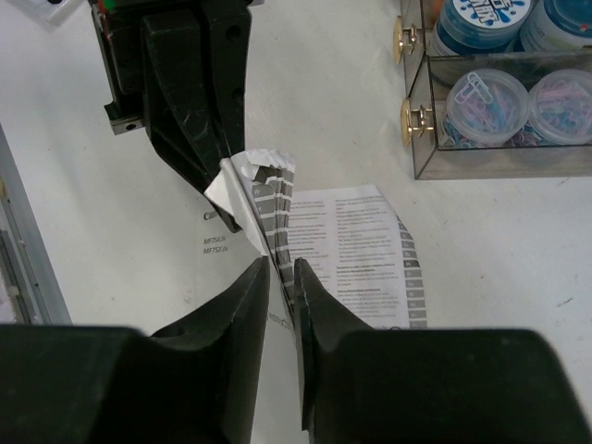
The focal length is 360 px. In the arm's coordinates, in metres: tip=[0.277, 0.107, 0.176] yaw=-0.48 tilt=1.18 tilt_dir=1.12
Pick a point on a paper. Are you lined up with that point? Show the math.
Paper: pixel (346, 230)
Going straight down, the gripper lands at: (282, 269)
Gap right in the image ≈ 0.041 m
Gap up in the image ≈ 0.061 m
Image right, in the arm's axes = (cos(yaw), sin(yaw)) = (cos(-0.48), sin(-0.48)) = (0.887, -0.462)
Image up, in the arm's axes = (-sin(yaw), cos(yaw)) = (0.462, 0.887)
Move = gap right · image right + gap up · image up = 0.041 · (0.887, -0.462) + 0.061 · (0.462, 0.887) = (0.065, 0.035) m
New position = tip + move = (0.277, 0.107) + (0.065, 0.035) = (0.342, 0.142) m
Distance to move = √(0.065² + 0.035²) = 0.074 m
Lined up (within 0.02 m)? 0.074 ≥ 0.02, so no
